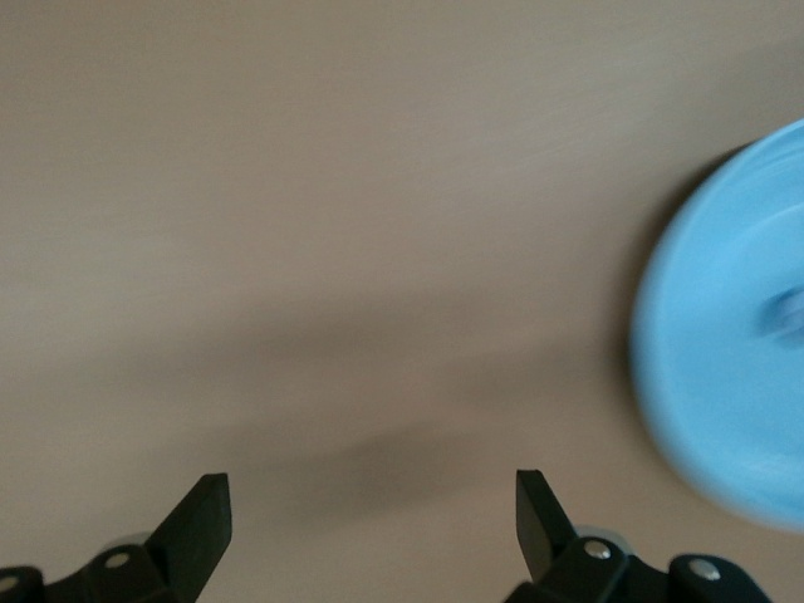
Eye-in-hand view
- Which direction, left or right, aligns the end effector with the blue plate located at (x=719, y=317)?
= right
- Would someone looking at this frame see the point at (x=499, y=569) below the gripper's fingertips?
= yes
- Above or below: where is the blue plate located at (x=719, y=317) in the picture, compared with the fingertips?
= above
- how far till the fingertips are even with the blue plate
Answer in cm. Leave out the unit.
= 7.7
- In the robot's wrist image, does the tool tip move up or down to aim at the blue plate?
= up
